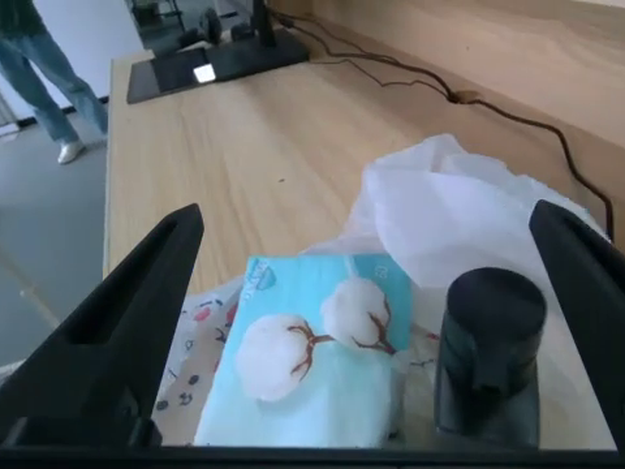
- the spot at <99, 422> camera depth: 6.8cm
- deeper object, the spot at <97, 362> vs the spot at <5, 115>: the spot at <5, 115>
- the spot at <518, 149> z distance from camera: 45.8cm
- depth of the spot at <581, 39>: 39.1cm
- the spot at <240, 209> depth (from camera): 43.6cm
